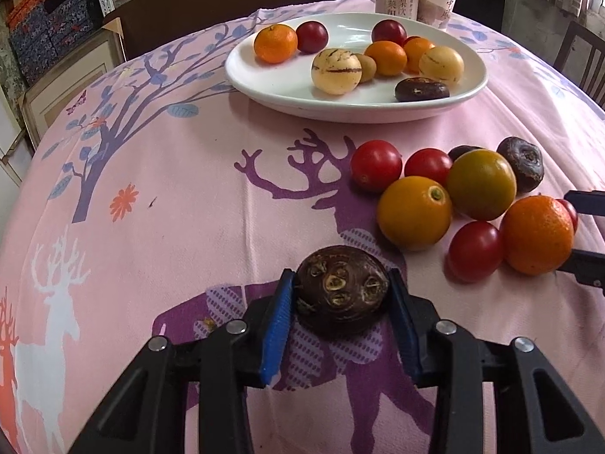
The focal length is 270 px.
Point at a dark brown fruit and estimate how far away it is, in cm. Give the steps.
Location: (342, 284)
Endpoints: (295, 295), (387, 288)
Apparent span = √((387 − 295)² + (295 − 288)²) = 92 px
Actual span ≈ 3.9 cm
Depth = focal length × actual span / apparent span = 270 × 3.9 / 92 = 11.4 cm
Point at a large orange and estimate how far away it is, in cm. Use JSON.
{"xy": [536, 229], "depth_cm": 10.4}
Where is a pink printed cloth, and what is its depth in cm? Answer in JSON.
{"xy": [170, 197], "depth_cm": 15.9}
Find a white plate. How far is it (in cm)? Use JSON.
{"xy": [284, 87], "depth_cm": 22.4}
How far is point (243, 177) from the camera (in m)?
0.168
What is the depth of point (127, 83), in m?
0.285
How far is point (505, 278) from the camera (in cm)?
12.7
